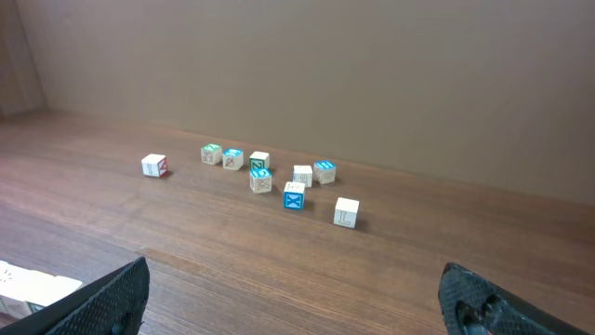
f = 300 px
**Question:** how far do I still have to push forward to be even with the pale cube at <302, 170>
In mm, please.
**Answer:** Approximately 402 millimeters

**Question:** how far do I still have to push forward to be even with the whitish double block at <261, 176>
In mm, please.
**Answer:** Approximately 368 millimeters

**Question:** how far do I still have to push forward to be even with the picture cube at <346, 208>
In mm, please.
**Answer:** Approximately 289 millimeters

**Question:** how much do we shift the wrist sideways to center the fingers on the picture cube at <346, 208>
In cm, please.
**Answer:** Right by 7.0 centimeters

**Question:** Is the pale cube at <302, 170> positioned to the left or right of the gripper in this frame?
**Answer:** Right

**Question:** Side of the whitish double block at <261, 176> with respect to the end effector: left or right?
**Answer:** Left

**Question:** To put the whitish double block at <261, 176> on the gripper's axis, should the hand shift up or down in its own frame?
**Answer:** Down

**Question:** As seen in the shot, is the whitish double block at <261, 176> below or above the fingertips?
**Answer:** Above

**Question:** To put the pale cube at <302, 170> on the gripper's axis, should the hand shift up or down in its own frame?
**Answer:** Down

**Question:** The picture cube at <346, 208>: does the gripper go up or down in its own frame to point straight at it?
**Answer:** Down

